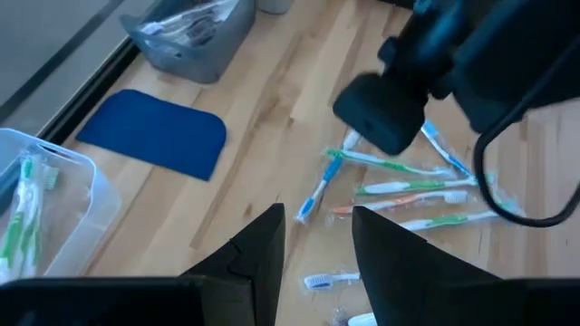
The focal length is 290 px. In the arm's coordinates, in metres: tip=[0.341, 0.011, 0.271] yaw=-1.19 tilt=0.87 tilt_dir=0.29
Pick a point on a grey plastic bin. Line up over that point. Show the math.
Grey plastic bin: pixel (198, 63)
Going straight down, the gripper lands at: (280, 295)
Error right in the image ≈ -0.126 m
Error up in the image ≈ 0.294 m
Image right, in the arm's axes = (cos(yaw), sin(yaw)) = (cos(-1.19), sin(-1.19)) = (0.372, -0.928)
Image up, in the arm's axes = (-sin(yaw), cos(yaw)) = (0.928, 0.372)
Move = error right · image right + error up · image up = -0.126 · (0.372, -0.928) + 0.294 · (0.928, 0.372) = (0.226, 0.226) m
Target = tip + move = (0.341, 0.011) + (0.226, 0.226) = (0.567, 0.237) m
Length of the move = √(0.226² + 0.226²) = 0.320 m
Lined up to begin with (within 0.02 m)? 0.320 ≥ 0.02, so no
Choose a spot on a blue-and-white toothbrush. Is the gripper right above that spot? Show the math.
Blue-and-white toothbrush: pixel (347, 144)
Going straight down, the gripper lands at: (280, 295)
Error right in the image ≈ 0.091 m
Error up in the image ≈ 0.197 m
Image right, in the arm's axes = (cos(yaw), sin(yaw)) = (cos(-1.19), sin(-1.19)) = (0.372, -0.928)
Image up, in the arm's axes = (-sin(yaw), cos(yaw)) = (0.928, 0.372)
Move = error right · image right + error up · image up = 0.091 · (0.372, -0.928) + 0.197 · (0.928, 0.372) = (0.217, -0.011) m
Target = tip + move = (0.341, 0.011) + (0.217, -0.011) = (0.558, 0.000) m
Length of the move = √(0.217² + (-0.011)²) = 0.217 m
Lined up (within 0.02 m)? 0.217 ≥ 0.02, so no
